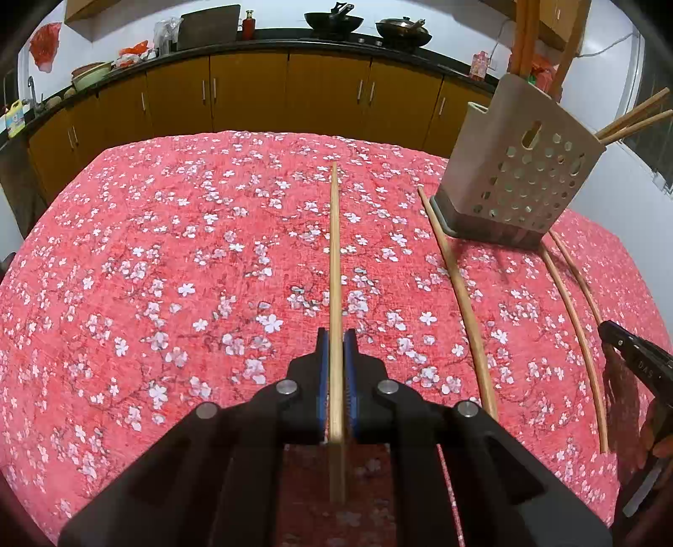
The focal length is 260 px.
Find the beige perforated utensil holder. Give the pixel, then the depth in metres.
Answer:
(517, 185), 0.160 metres

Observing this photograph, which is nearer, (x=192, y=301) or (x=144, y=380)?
(x=144, y=380)

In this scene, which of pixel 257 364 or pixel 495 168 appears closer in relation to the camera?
pixel 257 364

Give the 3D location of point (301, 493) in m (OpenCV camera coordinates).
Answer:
(-0.015, 0.094, 0.081)

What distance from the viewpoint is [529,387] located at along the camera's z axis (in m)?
0.122

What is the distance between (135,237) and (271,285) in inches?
4.81

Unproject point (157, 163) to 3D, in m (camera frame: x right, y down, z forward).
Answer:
(-0.201, -0.125, 0.221)

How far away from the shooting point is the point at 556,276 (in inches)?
7.52

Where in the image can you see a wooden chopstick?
(335, 261)

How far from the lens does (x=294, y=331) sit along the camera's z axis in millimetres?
131

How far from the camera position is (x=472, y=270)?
0.594 ft

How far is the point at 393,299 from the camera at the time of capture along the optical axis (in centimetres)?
15.4

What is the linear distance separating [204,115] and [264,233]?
129.8 cm

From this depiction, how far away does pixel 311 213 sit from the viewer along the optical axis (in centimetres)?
19.4

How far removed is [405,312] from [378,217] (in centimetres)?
8.8

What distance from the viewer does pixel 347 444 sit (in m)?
0.098

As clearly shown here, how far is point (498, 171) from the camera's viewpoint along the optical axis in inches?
6.03

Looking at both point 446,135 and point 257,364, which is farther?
point 446,135

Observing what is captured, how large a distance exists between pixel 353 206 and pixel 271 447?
18.7 centimetres

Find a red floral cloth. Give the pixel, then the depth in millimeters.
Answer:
[168, 274], 140 millimeters
